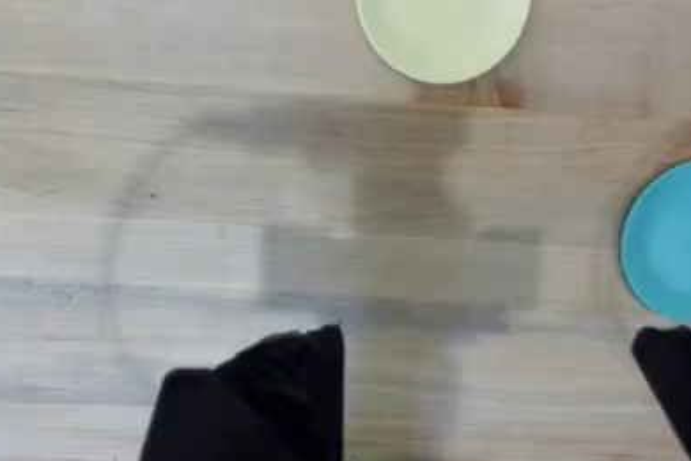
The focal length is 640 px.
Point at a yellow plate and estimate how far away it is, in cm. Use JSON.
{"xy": [443, 20], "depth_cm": 42.7}
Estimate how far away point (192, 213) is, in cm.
44.8
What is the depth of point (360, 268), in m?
0.460
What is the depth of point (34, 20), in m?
0.422
